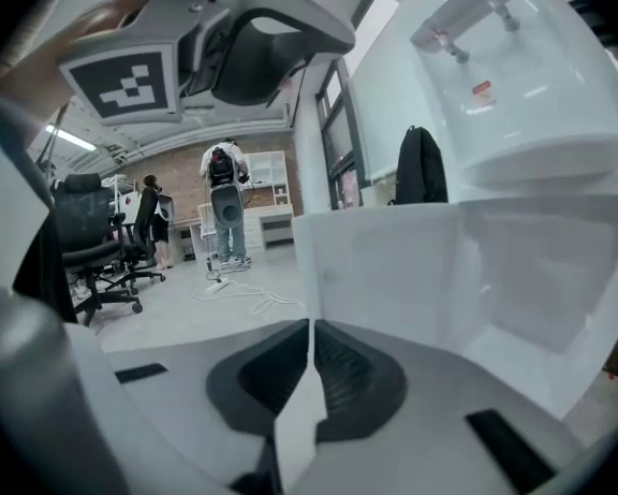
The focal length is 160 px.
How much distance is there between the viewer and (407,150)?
0.749 meters

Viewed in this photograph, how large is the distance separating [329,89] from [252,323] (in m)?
3.039

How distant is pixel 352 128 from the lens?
4.741 ft

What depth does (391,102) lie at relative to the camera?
930 mm

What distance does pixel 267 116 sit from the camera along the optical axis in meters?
2.917

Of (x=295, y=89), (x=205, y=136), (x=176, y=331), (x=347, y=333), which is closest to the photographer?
(x=347, y=333)

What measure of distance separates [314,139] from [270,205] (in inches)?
60.93

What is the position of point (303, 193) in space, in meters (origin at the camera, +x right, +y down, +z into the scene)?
(-0.125, -1.105, 3.211)

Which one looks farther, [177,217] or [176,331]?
[177,217]

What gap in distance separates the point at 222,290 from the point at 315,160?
2227 mm

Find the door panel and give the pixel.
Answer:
(398, 275)

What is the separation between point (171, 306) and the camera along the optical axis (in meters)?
0.881

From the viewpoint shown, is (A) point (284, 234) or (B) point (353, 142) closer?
(B) point (353, 142)

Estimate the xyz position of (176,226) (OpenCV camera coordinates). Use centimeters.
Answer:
(-269.1, -40.5, 274.7)

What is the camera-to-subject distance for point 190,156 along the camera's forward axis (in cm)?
280.7

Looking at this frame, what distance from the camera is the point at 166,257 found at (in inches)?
87.88

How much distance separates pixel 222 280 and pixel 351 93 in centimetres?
233.5

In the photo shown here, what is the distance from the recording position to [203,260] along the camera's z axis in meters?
2.566
